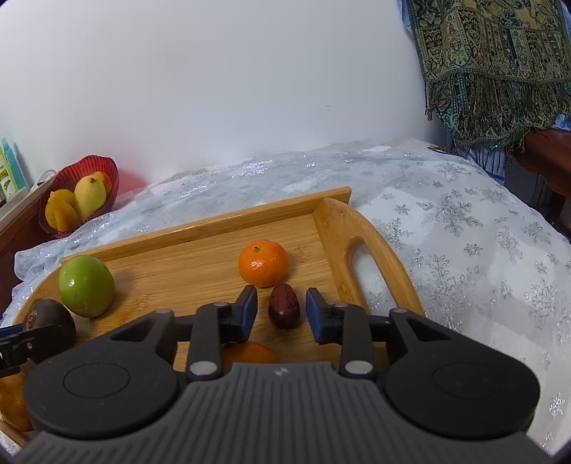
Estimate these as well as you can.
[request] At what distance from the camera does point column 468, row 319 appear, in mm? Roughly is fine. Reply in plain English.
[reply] From the lens, point column 468, row 319 is about 143 millimeters away.
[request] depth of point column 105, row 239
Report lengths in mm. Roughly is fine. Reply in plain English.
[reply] The range from the camera to point column 105, row 239 is 347 millimeters.
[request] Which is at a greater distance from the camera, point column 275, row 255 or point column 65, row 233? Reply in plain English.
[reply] Ranking point column 275, row 255 and point column 65, row 233 by depth, the farther comes out as point column 65, row 233.
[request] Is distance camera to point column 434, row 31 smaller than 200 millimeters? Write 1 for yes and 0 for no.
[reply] 0
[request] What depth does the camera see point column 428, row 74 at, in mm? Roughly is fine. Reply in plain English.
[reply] In this image, the depth of point column 428, row 74 is roughly 429 millimeters.
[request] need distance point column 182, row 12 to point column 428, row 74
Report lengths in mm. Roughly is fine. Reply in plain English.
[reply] In the real scene, point column 182, row 12 and point column 428, row 74 are separated by 531 millimeters, point to point.
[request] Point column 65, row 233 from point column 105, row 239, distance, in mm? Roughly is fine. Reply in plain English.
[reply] Measured in 3D, the distance from point column 65, row 233 to point column 105, row 239 is 144 millimeters.
